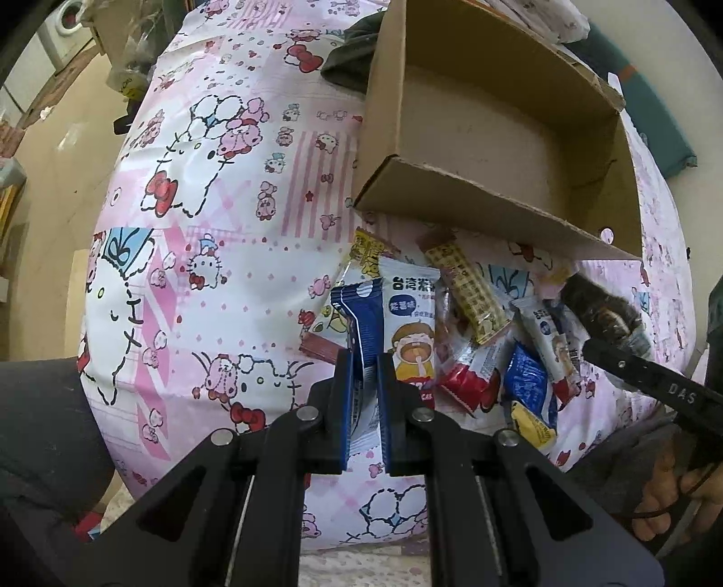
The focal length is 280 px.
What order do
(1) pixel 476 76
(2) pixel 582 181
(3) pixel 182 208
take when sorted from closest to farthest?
(3) pixel 182 208 → (1) pixel 476 76 → (2) pixel 582 181

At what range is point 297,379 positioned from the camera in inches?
6.53

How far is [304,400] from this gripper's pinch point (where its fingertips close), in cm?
6.0

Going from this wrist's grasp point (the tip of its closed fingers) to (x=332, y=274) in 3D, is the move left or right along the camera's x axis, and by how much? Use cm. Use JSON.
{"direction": "left", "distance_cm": 2.1}

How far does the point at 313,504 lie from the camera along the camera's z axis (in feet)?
0.480

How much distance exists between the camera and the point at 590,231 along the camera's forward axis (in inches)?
9.46

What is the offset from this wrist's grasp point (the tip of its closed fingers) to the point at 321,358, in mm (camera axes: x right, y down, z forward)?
(-27, 10, 42)

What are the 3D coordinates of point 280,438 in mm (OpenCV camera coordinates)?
(-22, 40, 65)

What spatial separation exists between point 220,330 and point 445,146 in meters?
0.235

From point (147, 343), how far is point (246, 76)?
0.867 ft

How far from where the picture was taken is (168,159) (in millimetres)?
175

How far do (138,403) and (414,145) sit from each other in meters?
0.292

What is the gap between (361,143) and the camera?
196mm

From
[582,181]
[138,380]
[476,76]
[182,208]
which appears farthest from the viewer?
[582,181]

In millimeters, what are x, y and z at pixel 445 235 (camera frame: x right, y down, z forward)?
(67, -44, 217)

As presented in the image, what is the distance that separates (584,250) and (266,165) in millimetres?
285

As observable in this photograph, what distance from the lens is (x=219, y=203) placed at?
0.175m

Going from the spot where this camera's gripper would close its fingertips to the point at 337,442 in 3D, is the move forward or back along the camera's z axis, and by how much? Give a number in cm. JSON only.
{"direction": "back", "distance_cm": 6.3}

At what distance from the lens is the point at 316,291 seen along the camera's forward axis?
0.603 feet

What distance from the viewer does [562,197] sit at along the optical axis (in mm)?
257

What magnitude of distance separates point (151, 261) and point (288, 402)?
0.138 m

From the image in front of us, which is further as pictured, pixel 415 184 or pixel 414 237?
pixel 414 237

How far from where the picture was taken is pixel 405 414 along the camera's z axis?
0.257 ft

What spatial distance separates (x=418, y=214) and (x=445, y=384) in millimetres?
122

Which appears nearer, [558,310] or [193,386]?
[193,386]

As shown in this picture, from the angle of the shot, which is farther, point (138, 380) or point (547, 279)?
point (547, 279)

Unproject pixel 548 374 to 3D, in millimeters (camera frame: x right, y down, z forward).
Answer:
(153, 70, 185)
